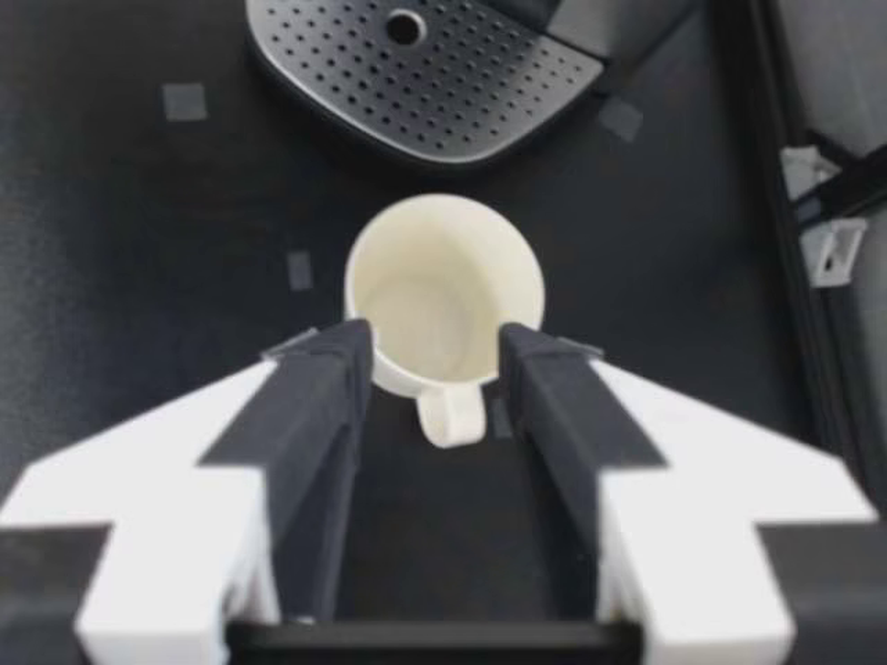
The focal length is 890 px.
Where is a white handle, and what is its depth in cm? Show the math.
Location: (451, 412)
Edge pixels: (447, 387), (457, 444)
Size in the image = √((457 − 447)² + (444 − 387)²) = 58 px
Actual size ≈ 2.4 cm
Distance from the camera = focal length × actual size / size in the image = 890 × 2.4 / 58 = 36.8 cm
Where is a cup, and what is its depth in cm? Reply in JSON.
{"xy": [441, 270], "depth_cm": 42.6}
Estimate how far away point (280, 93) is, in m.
0.44
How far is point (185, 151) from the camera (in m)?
0.42
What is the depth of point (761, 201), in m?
0.48
